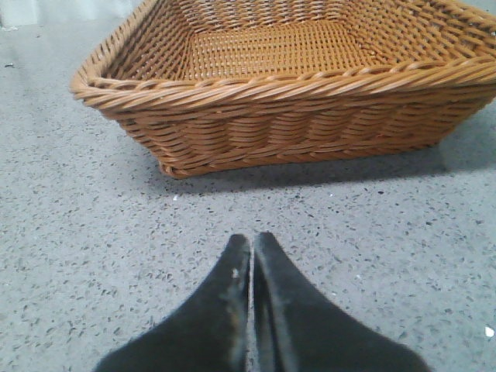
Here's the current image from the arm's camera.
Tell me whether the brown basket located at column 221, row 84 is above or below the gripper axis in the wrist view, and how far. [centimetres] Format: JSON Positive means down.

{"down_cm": -4.7}

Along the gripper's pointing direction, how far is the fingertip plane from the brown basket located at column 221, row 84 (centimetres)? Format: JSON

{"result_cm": 8.1}

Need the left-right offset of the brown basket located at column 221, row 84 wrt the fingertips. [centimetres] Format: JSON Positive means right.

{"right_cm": -1.1}

